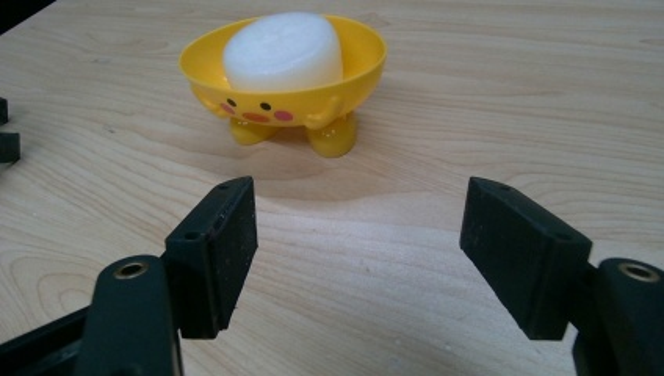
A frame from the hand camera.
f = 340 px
The segment joining the yellow soap dish @ (301, 110) and the spot at (24, 68) has a length of 0.391 meters.
The segment joining the spot at (364, 60) and the spot at (353, 315) has a length of 0.135 meters.
The segment joining the spot at (270, 240) and the spot at (210, 343) has a length of 0.056 meters.
The segment joining the spot at (548, 38) and the spot at (88, 83) has a length of 0.398 meters.
